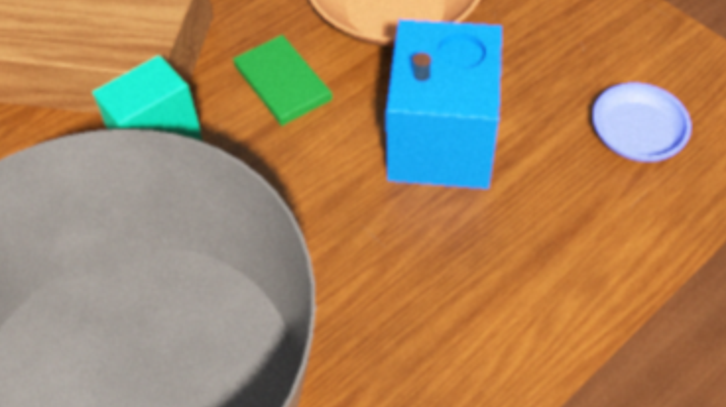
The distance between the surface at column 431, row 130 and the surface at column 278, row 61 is 13.1 cm.
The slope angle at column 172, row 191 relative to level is 81°.
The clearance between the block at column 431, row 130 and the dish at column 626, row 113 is 5.9 cm.
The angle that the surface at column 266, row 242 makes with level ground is 81°.
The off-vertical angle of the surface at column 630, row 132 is 90°.
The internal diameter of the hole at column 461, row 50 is 2.6 cm.
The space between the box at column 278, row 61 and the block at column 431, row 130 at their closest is 3.9 cm.
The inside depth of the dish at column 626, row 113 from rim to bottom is 0.9 cm.
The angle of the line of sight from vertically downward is 33°.
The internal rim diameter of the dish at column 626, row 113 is 5.2 cm.
